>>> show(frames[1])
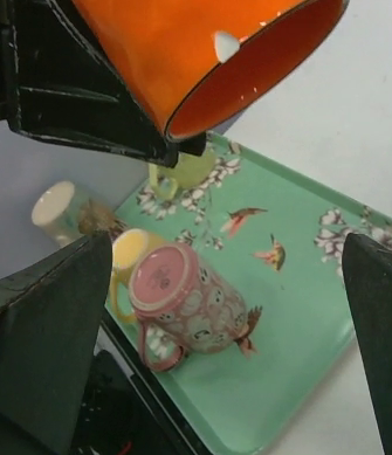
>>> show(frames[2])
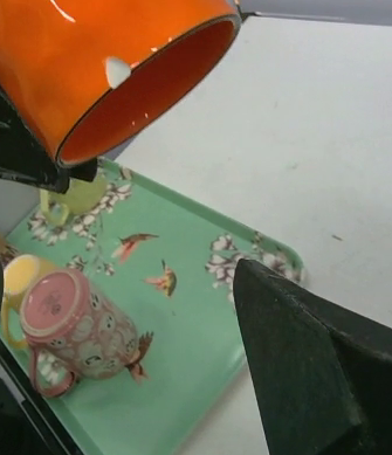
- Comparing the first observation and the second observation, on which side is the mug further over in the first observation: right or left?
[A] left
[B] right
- B
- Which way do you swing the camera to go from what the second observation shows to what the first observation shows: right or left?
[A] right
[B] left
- B
